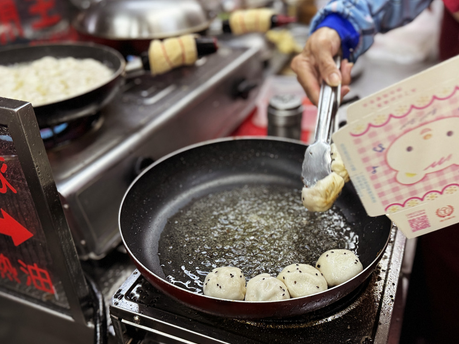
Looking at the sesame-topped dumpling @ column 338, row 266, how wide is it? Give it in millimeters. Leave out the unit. 55
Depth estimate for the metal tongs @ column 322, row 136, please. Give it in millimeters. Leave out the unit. 700
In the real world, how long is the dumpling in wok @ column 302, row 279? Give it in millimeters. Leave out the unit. 58
